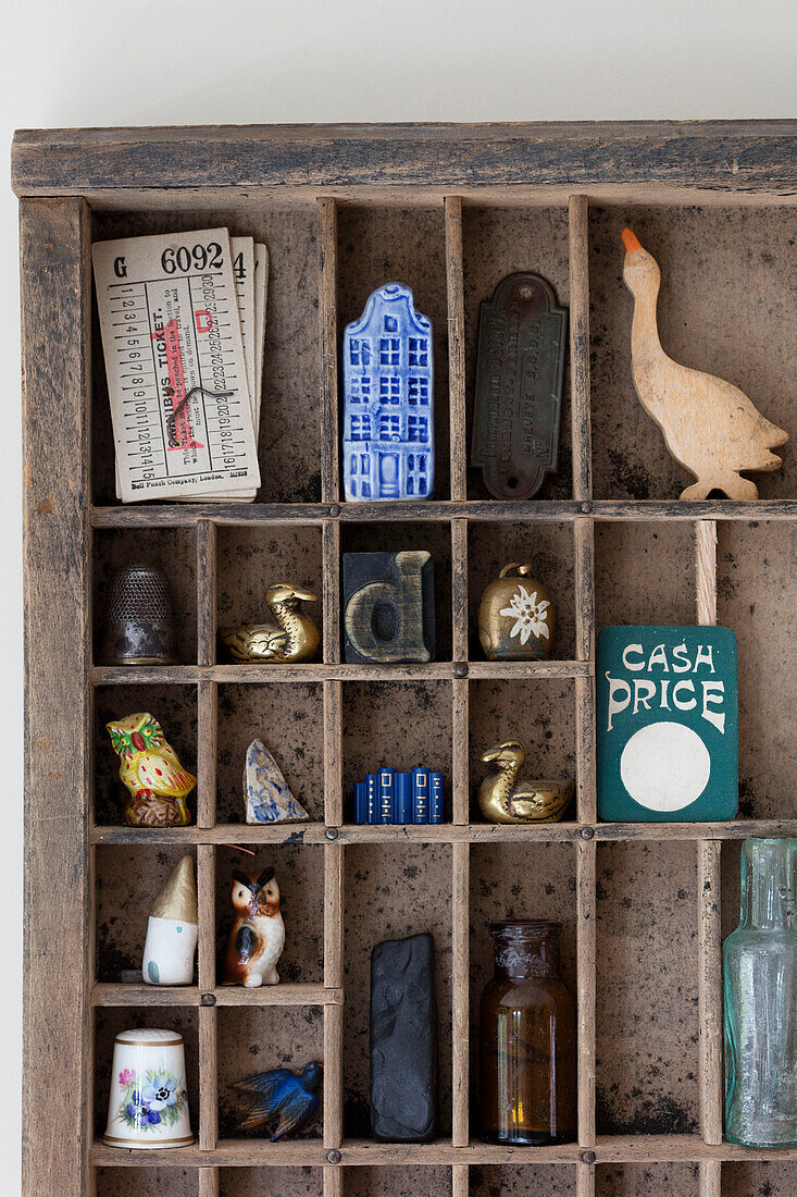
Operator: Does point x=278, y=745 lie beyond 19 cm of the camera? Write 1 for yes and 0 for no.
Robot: 1
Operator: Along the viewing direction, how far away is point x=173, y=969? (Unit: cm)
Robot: 39.5
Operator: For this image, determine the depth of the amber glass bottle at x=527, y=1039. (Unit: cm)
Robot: 39.3
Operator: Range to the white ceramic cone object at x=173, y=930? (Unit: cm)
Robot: 39.6
